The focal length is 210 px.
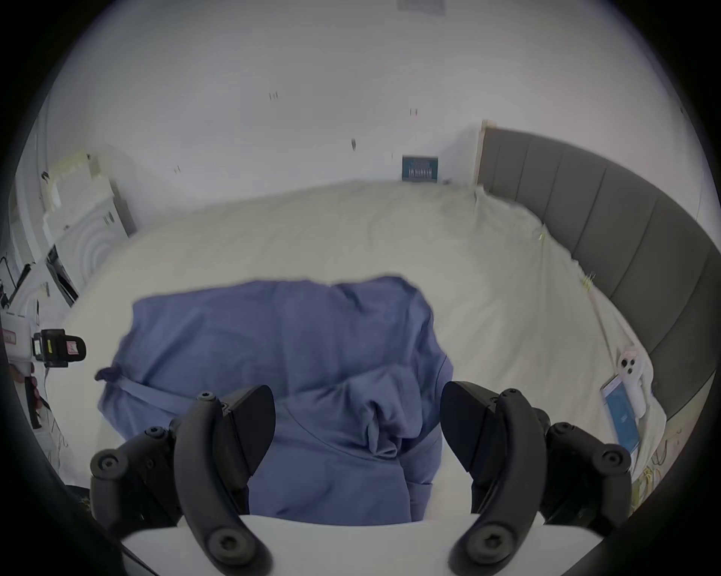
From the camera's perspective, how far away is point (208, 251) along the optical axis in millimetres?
482

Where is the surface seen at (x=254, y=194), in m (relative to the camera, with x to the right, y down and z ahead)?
(-0.540, -0.481, 0.932)

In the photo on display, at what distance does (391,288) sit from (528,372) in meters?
0.241

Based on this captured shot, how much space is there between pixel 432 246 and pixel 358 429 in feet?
1.217

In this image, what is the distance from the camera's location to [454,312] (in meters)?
0.302

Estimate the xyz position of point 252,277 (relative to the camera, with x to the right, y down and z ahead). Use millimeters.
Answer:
(-214, -22, 387)

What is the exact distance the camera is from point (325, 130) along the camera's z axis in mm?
770

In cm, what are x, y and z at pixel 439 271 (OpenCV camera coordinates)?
(14.4, -3.1, 37.1)

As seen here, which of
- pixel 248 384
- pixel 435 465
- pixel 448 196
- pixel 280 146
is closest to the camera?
pixel 435 465

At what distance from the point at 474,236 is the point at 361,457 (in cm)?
48.6

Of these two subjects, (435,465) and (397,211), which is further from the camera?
(397,211)

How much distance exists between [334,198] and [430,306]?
0.571 meters

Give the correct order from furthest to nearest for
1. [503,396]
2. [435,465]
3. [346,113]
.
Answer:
[346,113] > [435,465] > [503,396]

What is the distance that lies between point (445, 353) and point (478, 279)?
0.570ft

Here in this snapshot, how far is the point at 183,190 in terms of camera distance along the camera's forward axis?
849 millimetres

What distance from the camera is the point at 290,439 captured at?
0.179m

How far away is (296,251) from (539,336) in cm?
48.4

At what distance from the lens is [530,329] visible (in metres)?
0.261

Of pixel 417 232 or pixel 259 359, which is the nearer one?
pixel 259 359

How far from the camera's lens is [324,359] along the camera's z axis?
25.2 centimetres

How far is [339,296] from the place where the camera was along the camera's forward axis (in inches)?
11.95

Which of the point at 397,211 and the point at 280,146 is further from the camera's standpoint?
the point at 280,146

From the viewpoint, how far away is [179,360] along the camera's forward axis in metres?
0.246
